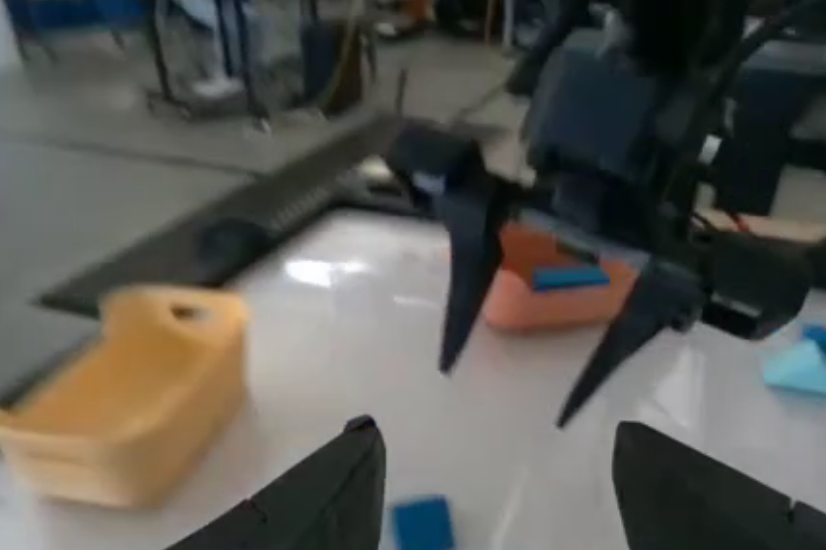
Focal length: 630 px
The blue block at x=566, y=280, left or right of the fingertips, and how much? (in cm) 9.0 right
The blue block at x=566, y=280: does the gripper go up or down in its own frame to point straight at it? down
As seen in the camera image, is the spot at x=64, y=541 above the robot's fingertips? no
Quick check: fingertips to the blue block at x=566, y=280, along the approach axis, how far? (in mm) 414
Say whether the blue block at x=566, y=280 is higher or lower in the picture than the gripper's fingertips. higher
